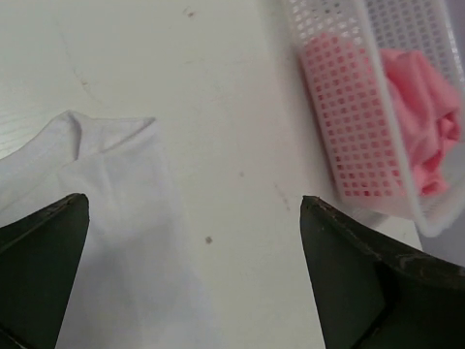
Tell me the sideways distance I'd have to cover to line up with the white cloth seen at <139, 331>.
left by 4.3 centimetres
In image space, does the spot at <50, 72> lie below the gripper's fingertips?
no
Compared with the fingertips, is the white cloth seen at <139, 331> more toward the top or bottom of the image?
bottom
